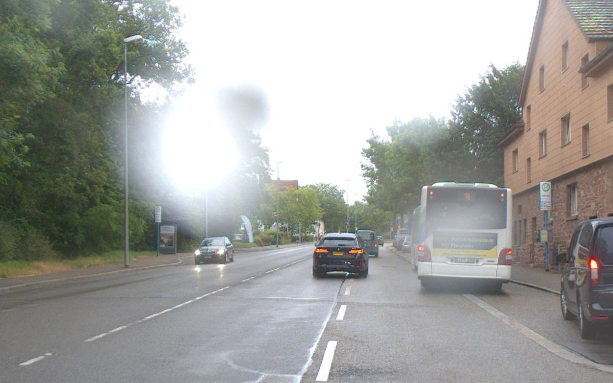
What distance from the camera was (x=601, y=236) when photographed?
39.7 feet

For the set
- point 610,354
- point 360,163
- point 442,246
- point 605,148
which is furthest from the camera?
point 360,163

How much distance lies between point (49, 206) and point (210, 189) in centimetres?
3391

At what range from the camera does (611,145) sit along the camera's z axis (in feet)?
84.8

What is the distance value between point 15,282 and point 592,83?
19873 millimetres

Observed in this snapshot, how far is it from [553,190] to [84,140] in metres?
22.1

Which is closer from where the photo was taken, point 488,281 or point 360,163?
point 488,281

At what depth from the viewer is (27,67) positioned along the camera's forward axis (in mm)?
25541

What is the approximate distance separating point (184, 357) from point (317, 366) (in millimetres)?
1631

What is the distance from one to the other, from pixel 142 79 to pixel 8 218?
778 inches

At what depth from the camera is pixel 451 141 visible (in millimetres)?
47329

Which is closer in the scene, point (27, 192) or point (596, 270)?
point (596, 270)

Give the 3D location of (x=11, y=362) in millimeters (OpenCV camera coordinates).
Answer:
(-3356, 1862, 9546)

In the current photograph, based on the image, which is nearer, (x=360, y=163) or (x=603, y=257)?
(x=603, y=257)

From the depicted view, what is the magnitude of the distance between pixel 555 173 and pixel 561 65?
13.6ft

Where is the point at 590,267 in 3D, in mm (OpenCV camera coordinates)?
(4217, 1067, 12045)

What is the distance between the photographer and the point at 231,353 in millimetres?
10461

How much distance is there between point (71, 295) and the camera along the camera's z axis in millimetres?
20699

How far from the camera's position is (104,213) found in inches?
1724

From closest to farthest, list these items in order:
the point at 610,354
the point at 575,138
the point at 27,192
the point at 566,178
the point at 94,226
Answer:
the point at 610,354 < the point at 575,138 < the point at 566,178 < the point at 27,192 < the point at 94,226

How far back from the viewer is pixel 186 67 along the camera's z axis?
57415 mm

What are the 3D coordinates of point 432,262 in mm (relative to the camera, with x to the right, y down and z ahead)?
(3364, 1816, 21808)

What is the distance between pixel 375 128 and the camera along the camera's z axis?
64.5m
